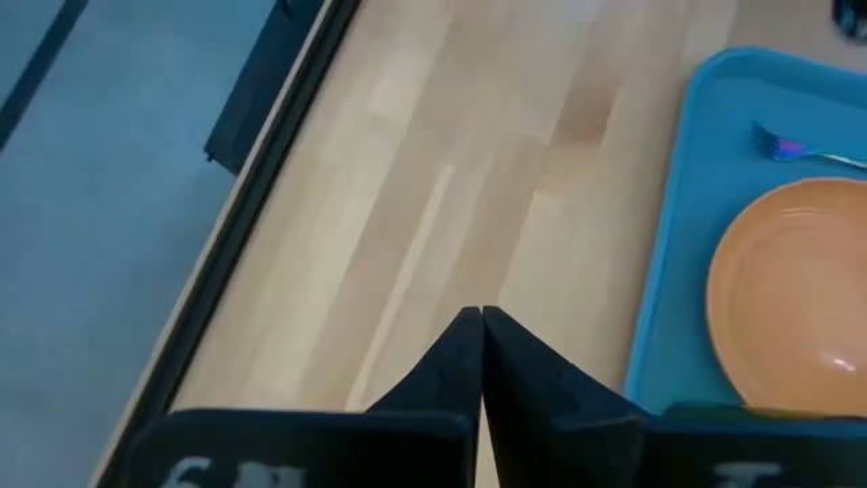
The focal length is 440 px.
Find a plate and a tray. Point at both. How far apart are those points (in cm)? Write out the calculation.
Plate: pixel (787, 278), depth ~ 41.2 cm
Tray: pixel (753, 83), depth ~ 46.1 cm
Difference in the image plane ~ 20.4 cm
Depth difference = 46.1 - 41.2 = 4.9 cm
Straight-line distance = sqrt(difference in the image plane**2 + depth difference**2) = sqrt(20.4**2 + 4.9**2) = 21.0 cm
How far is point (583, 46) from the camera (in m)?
0.469
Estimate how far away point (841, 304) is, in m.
0.407
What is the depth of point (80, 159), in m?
1.278
